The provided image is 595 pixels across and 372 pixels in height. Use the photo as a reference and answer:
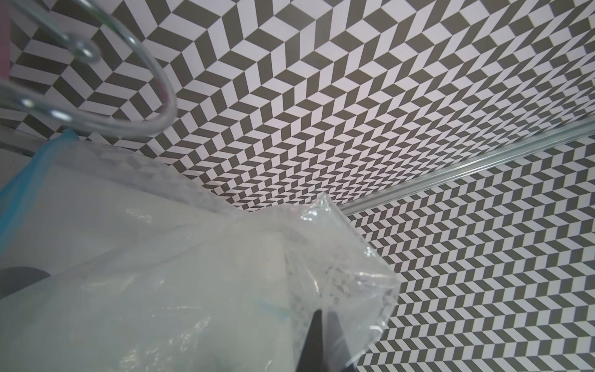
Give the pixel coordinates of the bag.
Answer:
[161,273]

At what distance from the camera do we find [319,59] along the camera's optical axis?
24.7 centimetres

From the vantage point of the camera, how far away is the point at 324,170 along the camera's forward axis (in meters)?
0.47

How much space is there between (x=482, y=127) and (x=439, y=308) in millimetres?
410

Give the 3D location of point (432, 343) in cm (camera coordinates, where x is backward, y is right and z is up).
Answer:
(-51.3, 29.7, -34.1)

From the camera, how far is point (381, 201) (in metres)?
0.63

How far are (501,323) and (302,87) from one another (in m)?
0.63

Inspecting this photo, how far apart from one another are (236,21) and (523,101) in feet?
1.60

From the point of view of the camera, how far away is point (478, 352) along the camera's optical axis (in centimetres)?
47.2

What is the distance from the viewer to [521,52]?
0.926 feet

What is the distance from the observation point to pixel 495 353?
1.506ft

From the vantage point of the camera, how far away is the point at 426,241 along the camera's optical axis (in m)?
0.57

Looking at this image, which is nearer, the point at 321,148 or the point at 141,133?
the point at 141,133

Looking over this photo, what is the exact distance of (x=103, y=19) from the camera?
0.19 metres

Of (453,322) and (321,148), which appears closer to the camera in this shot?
(321,148)

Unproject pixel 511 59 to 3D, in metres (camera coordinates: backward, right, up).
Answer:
(-0.290, 0.279, 0.180)

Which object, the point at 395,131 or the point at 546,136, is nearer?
the point at 395,131

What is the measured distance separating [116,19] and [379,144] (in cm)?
39.5
